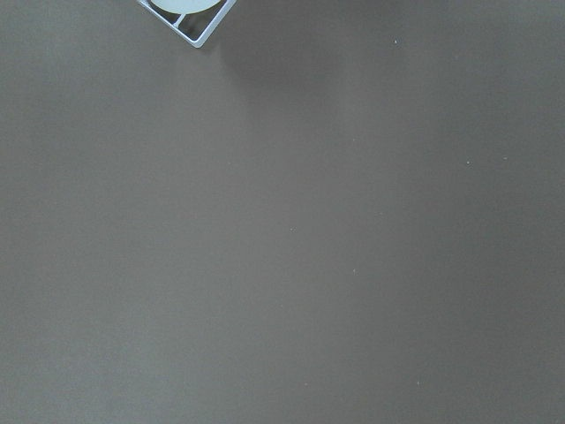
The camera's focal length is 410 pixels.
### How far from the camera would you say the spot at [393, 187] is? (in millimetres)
395

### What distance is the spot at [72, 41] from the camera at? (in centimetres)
38.8

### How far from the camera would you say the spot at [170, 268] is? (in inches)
15.7

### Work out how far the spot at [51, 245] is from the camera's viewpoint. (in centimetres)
39.8

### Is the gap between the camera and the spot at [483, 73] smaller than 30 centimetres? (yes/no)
No

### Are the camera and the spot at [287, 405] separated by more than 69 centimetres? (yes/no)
No

